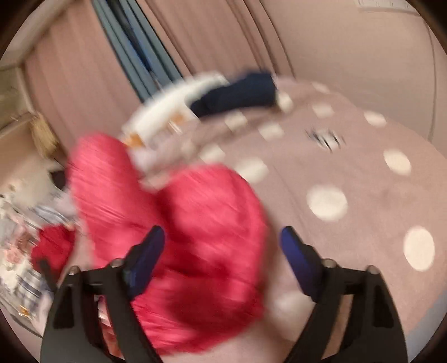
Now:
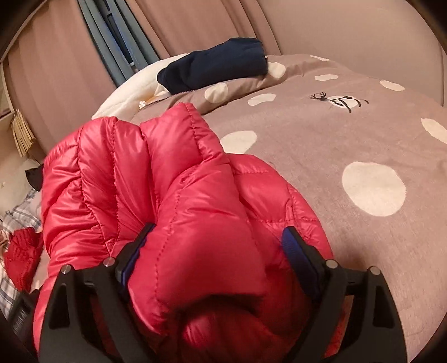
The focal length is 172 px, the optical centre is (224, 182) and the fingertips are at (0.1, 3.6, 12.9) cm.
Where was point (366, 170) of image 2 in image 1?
[324, 191]
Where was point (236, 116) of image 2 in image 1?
[250, 144]
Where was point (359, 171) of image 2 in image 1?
[319, 191]
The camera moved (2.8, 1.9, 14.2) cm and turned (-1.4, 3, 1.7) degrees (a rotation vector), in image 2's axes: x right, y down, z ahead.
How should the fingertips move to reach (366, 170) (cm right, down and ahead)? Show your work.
Same point in image 1: (324, 191)
Lens distortion: too large to triangulate
Estimated depth ~ 12.1 cm
Right of the camera ~ 13.4 cm
Down from the camera ~ -1.1 cm
From the fingertips = (right, down, depth) - fingertips = (13.4, -1.1, 12.1) - (0.1, 3.6, 12.9) = (13.3, -4.7, -0.8) cm
If I closed now, would that point be between the fingertips? no
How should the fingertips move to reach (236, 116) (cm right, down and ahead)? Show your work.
Same point in image 1: (250, 144)
Lens distortion: too large to triangulate
Estimated depth ~ 32.0 cm
Right of the camera ~ 2.3 cm
Down from the camera ~ -13.1 cm
From the fingertips = (right, down, depth) - fingertips = (2.3, -13.1, 32.0) - (0.1, 3.6, 12.9) = (2.2, -16.7, 19.1) cm
If I closed now, would that point be between the fingertips? no
